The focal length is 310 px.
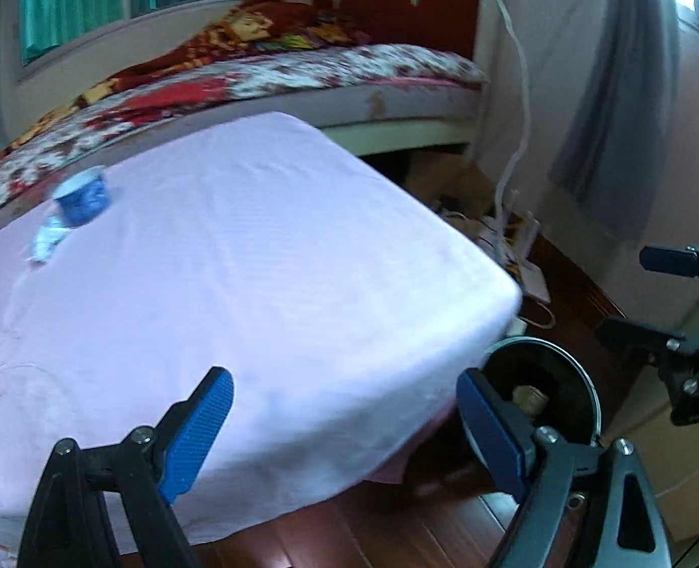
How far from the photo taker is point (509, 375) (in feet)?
1.546

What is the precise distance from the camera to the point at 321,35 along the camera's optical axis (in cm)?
104.2

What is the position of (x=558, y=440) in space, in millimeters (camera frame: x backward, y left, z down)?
(-65, -59, 44)

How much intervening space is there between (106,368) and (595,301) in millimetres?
1099

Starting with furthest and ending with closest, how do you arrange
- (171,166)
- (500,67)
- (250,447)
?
(500,67), (171,166), (250,447)

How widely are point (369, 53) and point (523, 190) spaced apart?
0.652m

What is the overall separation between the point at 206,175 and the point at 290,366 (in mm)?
286

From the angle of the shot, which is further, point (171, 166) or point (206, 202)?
point (171, 166)

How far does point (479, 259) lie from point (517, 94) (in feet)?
2.889

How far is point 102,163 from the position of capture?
426 millimetres

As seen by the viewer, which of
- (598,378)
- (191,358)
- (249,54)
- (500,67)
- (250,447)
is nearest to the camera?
(250,447)

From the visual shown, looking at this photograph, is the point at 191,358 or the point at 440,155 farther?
the point at 440,155

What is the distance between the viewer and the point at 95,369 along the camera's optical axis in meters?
0.156

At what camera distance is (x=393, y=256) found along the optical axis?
0.763 ft

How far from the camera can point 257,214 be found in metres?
0.272

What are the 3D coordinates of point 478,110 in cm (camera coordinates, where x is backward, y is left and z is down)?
(-85.0, -43.3, -57.8)

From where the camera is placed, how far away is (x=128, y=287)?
0.209 metres

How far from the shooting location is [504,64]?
712 mm

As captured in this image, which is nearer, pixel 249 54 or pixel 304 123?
pixel 304 123

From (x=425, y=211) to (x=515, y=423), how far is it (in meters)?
0.229

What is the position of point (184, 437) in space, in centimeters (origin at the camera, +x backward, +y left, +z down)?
(-7.2, 4.8, 4.4)

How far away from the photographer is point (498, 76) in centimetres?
75.4

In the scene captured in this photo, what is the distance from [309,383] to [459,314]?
0.107 m
